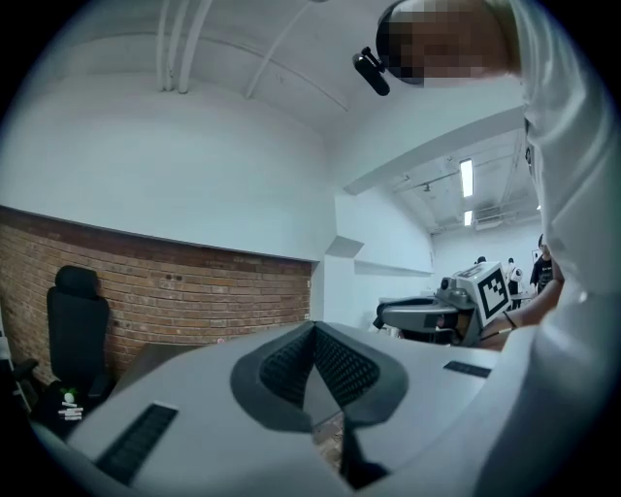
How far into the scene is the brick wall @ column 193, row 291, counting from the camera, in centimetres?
79.6
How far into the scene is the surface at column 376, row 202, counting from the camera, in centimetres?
227.3
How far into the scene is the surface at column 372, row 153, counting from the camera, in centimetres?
111.7
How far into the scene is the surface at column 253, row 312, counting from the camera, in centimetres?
101.6
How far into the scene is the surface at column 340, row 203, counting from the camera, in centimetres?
129.2
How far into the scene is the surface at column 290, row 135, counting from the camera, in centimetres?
137.6
